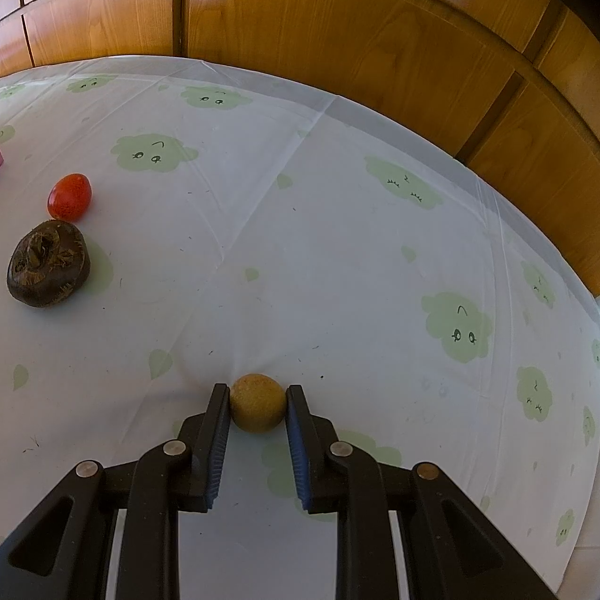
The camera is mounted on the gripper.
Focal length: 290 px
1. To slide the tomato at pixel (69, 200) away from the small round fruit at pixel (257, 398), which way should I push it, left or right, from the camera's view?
Left
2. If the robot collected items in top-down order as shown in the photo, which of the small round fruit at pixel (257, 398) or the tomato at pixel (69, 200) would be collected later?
The small round fruit
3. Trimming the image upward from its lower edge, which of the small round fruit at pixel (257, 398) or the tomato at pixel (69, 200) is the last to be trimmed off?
The tomato
